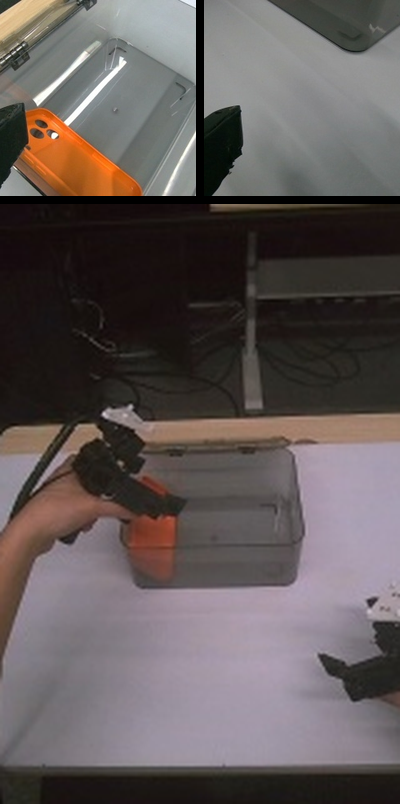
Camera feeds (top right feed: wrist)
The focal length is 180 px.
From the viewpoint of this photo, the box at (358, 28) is 20.3 centimeters away.
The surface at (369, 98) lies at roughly 15.2 centimeters from the camera.
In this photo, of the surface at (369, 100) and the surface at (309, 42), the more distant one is the surface at (309, 42).
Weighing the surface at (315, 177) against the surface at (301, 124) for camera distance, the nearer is the surface at (315, 177).
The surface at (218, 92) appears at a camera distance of 16.0 centimeters.
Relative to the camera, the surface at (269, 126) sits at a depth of 14.1 centimeters.
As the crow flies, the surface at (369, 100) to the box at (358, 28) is 9.9 centimeters.
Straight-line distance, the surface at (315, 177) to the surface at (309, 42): 13.5 centimeters.
